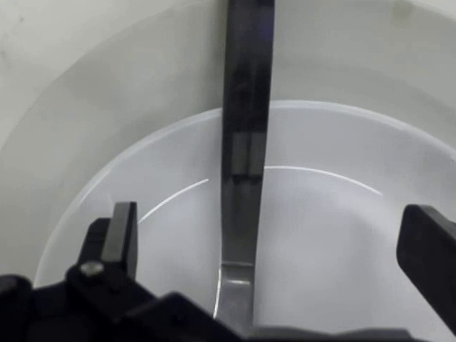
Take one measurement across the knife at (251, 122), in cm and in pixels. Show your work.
True span ~ 1.5 cm
Edge pixels: (222, 121), (268, 123)
Span in the image = sqrt((268 - 222)**2 + (123 - 121)**2) = 46 px
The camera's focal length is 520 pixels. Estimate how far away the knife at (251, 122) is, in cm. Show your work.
Distance = focal length * true span / span in the image = 520 * 1.5 / 46 = 17.0 cm
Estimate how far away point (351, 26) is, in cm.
17.1
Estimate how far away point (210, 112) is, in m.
0.183
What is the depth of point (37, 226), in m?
0.206
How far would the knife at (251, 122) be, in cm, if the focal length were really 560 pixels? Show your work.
Distance = focal length * true span / span in the image = 560 * 1.5 / 46 = 18.3 cm
